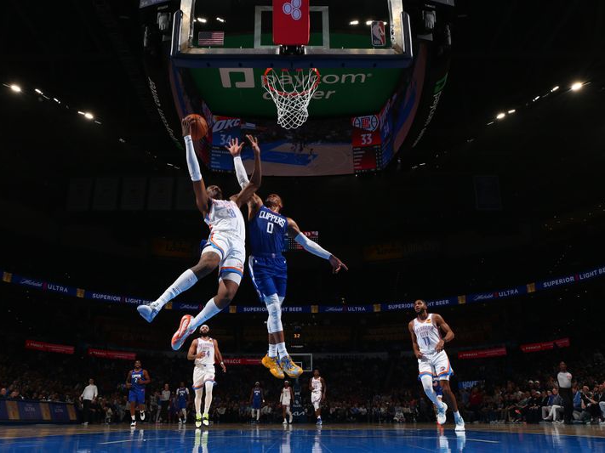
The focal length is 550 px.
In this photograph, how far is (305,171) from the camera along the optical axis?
50.0ft

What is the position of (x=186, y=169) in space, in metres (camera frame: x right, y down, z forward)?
(-4.81, -2.37, 22.81)

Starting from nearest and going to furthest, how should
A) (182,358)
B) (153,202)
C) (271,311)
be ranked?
(271,311)
(153,202)
(182,358)

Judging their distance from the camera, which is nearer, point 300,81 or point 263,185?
point 300,81

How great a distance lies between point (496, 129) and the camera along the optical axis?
23374 millimetres

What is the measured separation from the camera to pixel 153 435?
821 centimetres

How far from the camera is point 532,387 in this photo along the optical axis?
66.4 feet

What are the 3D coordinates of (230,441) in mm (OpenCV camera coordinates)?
(-894, 2656, 6781)

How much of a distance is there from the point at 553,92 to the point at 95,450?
59.3 ft

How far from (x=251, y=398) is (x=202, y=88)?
18.2m

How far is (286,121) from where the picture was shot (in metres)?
11.9

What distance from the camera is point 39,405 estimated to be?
1902 cm

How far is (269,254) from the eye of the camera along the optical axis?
655cm

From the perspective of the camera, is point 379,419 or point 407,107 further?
point 379,419

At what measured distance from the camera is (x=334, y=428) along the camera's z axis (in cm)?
1265

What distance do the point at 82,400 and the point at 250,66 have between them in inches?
760

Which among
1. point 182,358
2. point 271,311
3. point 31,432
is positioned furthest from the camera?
point 182,358

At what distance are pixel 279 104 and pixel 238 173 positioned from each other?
17.4ft

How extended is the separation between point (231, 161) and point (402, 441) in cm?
967

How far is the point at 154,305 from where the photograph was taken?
5.64 m

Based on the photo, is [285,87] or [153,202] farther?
[153,202]

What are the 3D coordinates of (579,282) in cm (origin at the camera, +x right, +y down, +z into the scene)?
(1333, 270, 2667)

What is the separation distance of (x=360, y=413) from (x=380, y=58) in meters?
24.3
